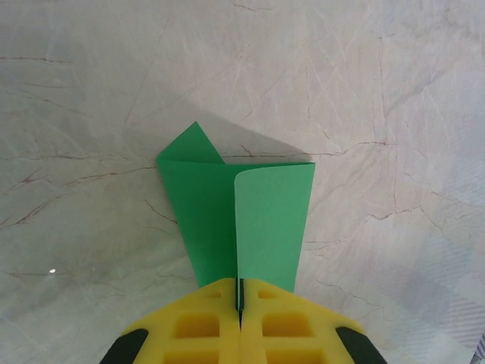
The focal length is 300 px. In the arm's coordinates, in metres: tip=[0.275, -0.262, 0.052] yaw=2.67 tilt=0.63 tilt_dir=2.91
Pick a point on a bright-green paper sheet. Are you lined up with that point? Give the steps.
Bright-green paper sheet: at (241, 212)
Going straight down, the gripper lands at: (192, 251)
Gap right in the picture ≈ 0.024 m
Gap up in the picture ≈ 0.011 m
Picture right, in the arm's axes = (cos(yaw), sin(yaw)) = (cos(2.67), sin(2.67)) = (-0.891, 0.454)
Picture up, in the arm's axes = (-sin(yaw), cos(yaw)) = (-0.454, -0.891)
Move = gap right × picture right + gap up × picture up = 0.024 × (-0.891, 0.454) + 0.011 × (-0.454, -0.891) = (-0.026, 0.001) m
Target = tip + move = (0.275, -0.262) + (-0.026, 0.001) = (0.249, -0.261) m
Length of the move = √((-0.026)² + 0.001²) = 0.026 m
Lined up (within 0.02 m)? 0.026 ≥ 0.02, so no
